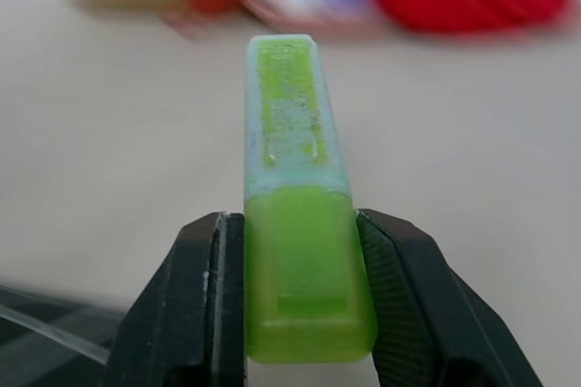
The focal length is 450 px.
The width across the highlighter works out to 2 cm.
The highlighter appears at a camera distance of 9 cm.
